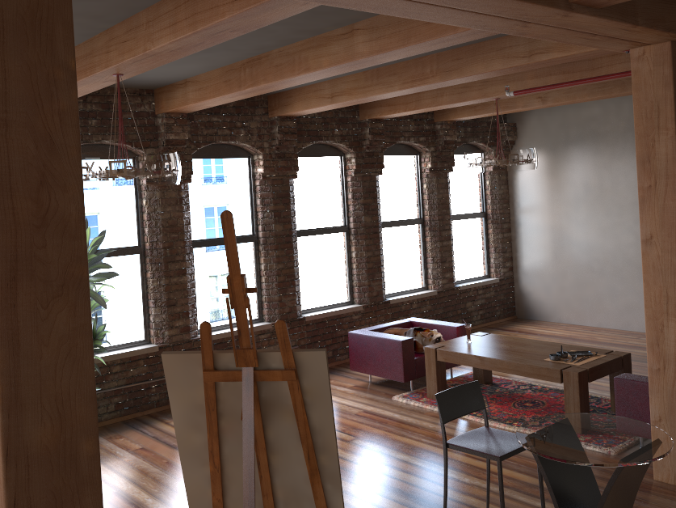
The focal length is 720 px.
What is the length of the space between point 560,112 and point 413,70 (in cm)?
489

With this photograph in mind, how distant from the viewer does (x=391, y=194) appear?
398 inches

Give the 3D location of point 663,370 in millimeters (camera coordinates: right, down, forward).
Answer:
(2282, 813, 5137)

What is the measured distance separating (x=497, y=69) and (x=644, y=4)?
1678mm

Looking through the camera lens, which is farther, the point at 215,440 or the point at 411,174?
the point at 411,174

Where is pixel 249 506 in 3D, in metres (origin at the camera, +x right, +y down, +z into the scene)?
(-0.35, 0.99, 2.88)

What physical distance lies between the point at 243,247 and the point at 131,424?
2.36 m

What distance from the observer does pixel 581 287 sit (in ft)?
35.3

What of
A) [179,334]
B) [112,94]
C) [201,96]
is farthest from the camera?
[179,334]

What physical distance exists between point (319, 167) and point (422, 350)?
2773 mm

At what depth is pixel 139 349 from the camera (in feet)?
24.6

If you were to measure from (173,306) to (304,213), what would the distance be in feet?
7.20

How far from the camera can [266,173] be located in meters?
8.46

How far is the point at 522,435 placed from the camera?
3671 millimetres

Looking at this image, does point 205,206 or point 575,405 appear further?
point 205,206

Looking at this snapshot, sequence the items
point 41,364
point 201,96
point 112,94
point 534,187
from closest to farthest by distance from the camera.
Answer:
point 41,364
point 201,96
point 112,94
point 534,187

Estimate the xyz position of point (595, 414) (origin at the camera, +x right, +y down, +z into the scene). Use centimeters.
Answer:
(138, 85, 393)

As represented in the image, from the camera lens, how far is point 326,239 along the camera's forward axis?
932cm

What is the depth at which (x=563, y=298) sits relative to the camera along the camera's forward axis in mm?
11023

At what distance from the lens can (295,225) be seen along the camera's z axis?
8.83 meters

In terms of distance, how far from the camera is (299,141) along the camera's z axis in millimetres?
8715

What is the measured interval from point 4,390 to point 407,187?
8.55 m

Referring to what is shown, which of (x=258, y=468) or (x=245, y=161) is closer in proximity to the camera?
(x=258, y=468)
